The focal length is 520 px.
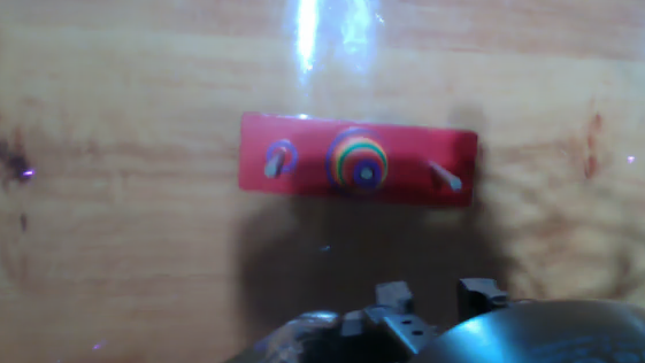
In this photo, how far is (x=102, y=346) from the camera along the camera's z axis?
425mm

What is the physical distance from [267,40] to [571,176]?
0.260 meters

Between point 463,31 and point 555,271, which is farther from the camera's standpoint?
point 555,271

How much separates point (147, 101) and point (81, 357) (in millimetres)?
212

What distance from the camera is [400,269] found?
1.374 ft

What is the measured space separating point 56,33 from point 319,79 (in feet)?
0.628

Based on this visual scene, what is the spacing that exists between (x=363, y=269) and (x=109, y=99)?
23.3 cm

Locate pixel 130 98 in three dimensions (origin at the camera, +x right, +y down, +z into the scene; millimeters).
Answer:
(-142, -62, 393)

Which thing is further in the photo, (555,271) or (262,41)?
(555,271)

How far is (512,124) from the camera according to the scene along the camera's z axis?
400mm

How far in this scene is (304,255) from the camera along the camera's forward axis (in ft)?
1.364

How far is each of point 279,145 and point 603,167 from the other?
256 millimetres

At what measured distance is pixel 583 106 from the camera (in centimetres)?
39.9

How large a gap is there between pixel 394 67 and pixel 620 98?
0.178m

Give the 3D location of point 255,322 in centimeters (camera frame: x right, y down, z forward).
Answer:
(-5.4, 11.4, 42.4)

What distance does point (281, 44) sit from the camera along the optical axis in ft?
1.273

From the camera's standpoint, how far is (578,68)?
1.291 ft

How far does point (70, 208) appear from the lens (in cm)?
40.6

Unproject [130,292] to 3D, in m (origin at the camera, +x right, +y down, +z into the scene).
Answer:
(-0.151, 0.087, 0.418)

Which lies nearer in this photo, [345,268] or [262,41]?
[262,41]

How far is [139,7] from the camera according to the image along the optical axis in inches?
15.07
